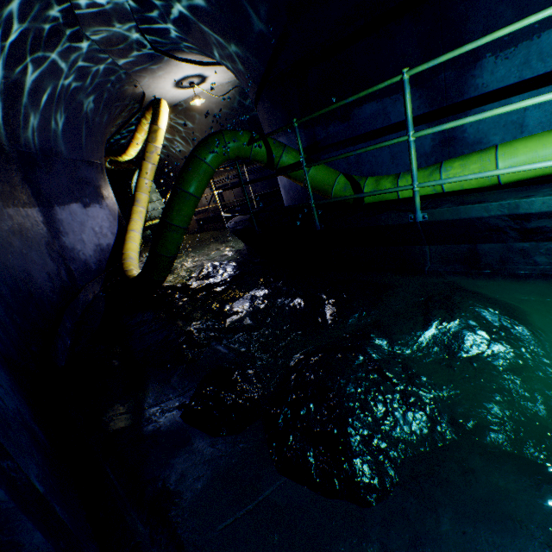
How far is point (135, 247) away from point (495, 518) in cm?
748

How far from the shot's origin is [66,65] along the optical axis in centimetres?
514

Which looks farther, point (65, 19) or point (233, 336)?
point (65, 19)

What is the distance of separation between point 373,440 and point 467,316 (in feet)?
4.12

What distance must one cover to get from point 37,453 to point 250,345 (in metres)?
2.10

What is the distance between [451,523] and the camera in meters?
1.17

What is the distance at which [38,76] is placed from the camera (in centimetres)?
475

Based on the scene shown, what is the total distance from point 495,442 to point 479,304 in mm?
1090

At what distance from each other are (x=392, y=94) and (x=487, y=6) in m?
1.11

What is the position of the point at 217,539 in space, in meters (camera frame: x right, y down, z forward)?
(-0.24, 1.07, 1.12)

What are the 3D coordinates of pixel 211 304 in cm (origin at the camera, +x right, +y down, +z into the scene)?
(-97, 44, 418)

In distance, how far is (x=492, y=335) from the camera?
1989mm

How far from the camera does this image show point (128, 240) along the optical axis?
23.0 feet

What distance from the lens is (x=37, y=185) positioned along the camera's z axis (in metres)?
4.98

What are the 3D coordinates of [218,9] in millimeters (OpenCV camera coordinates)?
(-877, -4067, 4219)

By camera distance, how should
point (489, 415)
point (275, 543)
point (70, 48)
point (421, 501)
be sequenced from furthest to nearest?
point (70, 48)
point (489, 415)
point (421, 501)
point (275, 543)

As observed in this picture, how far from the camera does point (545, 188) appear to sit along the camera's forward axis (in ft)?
7.85

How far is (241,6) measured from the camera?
4.05 metres

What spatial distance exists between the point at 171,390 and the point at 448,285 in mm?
2858

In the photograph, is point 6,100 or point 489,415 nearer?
point 489,415

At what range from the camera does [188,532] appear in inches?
44.7

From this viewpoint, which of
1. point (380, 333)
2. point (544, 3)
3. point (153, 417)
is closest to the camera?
point (153, 417)

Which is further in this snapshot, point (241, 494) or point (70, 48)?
point (70, 48)
